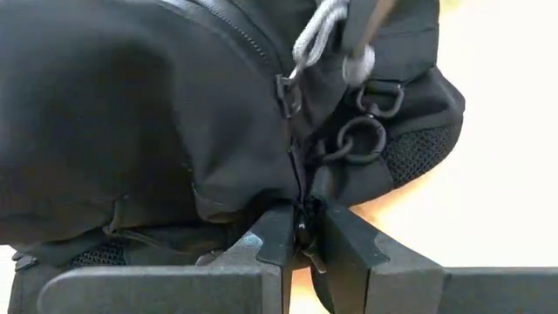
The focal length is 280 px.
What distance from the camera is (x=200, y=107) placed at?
3.36 inches

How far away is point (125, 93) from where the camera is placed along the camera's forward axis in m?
0.09

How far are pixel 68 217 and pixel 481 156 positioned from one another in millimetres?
204

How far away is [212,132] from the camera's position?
0.288 ft

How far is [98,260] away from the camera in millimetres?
131

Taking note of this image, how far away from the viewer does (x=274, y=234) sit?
72 mm

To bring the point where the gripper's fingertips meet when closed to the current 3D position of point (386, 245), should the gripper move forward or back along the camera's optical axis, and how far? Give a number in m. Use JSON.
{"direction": "back", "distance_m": 0.043}

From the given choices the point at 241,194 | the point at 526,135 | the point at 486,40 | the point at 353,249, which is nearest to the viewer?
the point at 353,249

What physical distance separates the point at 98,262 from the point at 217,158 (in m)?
0.09

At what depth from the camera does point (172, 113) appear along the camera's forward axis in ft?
0.28

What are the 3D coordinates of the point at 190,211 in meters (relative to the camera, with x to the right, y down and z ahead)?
(-0.037, 0.021, 0.115)

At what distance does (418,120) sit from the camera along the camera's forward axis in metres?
0.14

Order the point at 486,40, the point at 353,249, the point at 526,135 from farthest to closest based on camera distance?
the point at 486,40 → the point at 526,135 → the point at 353,249

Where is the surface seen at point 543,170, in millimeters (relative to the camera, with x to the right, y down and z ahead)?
(138, 6, 147)

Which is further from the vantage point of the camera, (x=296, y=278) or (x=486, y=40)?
(x=486, y=40)

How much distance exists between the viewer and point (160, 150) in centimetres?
9.6

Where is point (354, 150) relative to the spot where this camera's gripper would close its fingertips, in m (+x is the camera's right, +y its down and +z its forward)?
(0.025, -0.023, 0.026)

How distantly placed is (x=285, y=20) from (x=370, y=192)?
0.284 ft

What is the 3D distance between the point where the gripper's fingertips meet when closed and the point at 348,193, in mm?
36

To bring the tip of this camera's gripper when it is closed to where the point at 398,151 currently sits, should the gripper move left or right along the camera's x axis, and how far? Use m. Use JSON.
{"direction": "right", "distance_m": 0.047}

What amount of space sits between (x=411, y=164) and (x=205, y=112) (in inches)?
4.01

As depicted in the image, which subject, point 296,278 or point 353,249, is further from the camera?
point 296,278

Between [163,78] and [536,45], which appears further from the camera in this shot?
[536,45]

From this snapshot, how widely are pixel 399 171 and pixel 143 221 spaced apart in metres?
0.12

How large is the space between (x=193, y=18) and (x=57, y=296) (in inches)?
2.87

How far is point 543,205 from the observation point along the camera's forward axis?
5.50 inches

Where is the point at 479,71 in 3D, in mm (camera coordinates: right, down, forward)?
(132, -58, 186)
